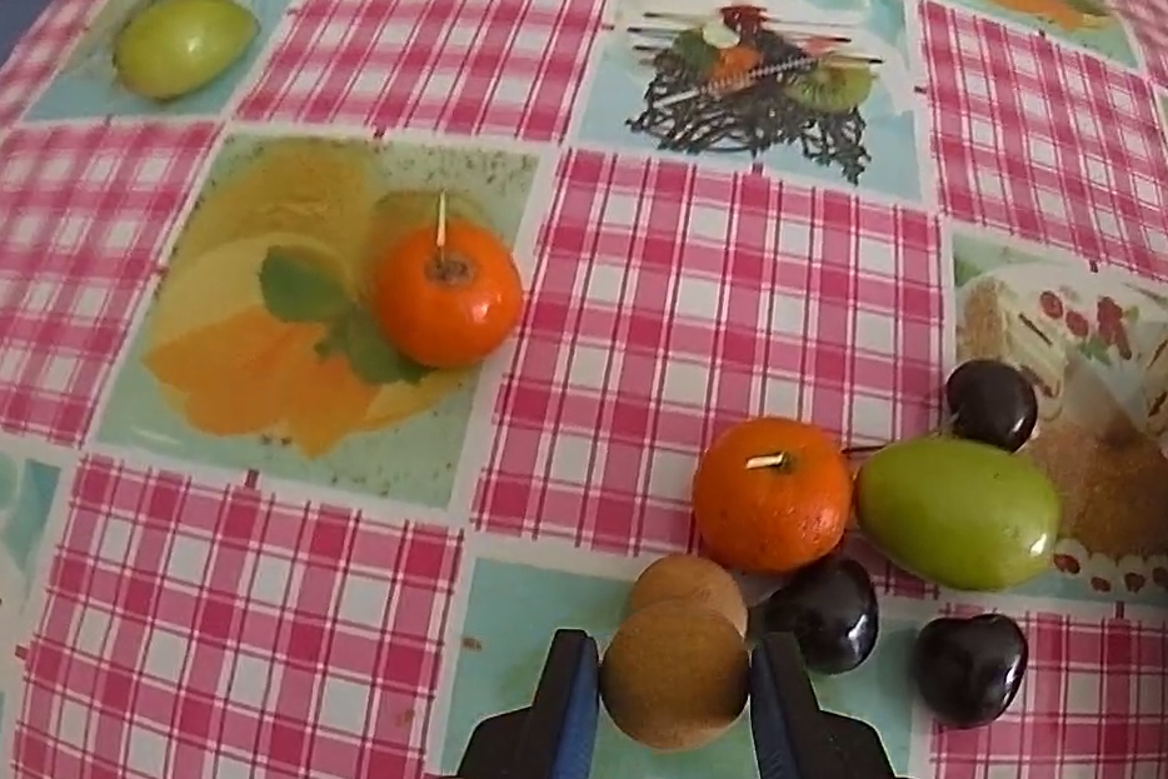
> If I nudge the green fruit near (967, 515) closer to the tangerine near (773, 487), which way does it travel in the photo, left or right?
left
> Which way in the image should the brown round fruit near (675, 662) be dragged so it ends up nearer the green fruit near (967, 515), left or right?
right
